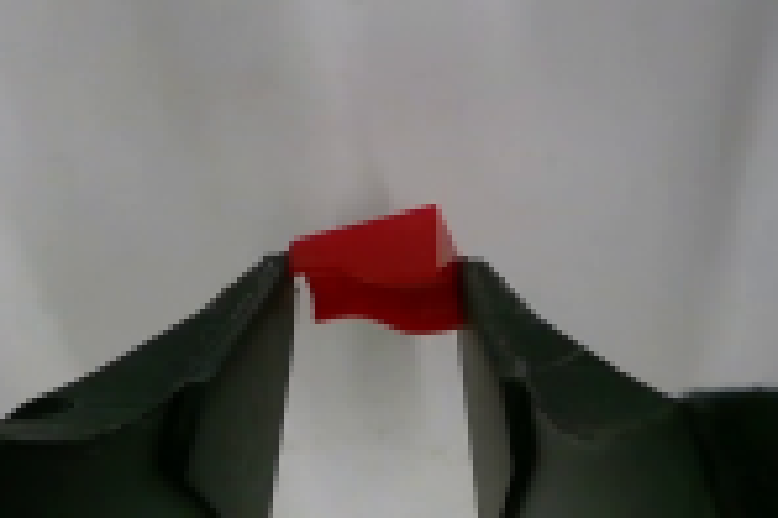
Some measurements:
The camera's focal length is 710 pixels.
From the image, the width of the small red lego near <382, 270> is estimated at 30mm.
